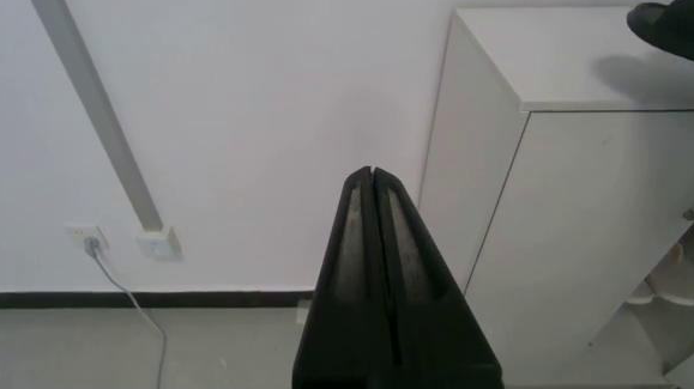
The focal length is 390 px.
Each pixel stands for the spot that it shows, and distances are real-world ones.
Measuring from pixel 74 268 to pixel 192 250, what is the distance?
287mm

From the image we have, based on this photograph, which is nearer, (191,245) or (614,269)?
(614,269)

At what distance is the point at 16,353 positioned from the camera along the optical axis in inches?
34.13

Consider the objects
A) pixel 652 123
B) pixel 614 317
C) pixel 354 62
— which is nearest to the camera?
pixel 652 123

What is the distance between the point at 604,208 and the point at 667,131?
0.296 feet

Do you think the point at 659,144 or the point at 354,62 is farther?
the point at 354,62

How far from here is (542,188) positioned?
36.0cm

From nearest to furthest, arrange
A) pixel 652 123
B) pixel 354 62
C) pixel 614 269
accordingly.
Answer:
pixel 652 123, pixel 614 269, pixel 354 62

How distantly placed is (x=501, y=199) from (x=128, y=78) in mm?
527

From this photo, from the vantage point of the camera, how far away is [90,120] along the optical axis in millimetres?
580

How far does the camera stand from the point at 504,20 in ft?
1.480

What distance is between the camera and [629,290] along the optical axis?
503 mm

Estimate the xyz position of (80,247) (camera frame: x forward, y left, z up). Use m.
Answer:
(0.791, 0.548, -0.109)

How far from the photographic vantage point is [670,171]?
14.13 inches

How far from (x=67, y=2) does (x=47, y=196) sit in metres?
0.385

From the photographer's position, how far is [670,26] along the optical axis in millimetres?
269

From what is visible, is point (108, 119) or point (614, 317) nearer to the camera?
point (108, 119)

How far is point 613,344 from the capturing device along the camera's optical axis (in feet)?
2.520

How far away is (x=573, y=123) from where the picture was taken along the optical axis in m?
0.315

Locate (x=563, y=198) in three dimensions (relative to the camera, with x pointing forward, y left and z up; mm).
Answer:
(372, -204, -3)

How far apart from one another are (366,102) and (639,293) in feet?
1.699

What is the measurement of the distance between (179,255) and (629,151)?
0.785 m

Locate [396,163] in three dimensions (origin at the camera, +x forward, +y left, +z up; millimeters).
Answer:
(665, -82, 52)
